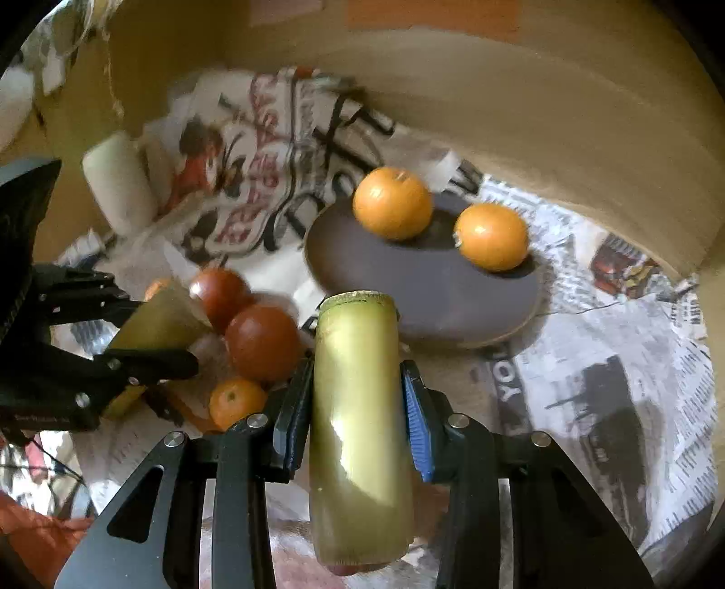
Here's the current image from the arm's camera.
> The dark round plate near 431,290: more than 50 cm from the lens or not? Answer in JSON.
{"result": false}
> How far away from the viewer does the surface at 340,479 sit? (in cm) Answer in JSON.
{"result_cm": 7.6}
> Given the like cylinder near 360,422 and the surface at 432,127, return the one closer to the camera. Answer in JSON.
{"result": "like cylinder near 360,422"}
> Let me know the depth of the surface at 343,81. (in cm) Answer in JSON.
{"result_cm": 26.8}
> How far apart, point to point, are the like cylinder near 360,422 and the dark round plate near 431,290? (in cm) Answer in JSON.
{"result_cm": 13.7}
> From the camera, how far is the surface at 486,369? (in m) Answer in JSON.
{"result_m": 0.163}
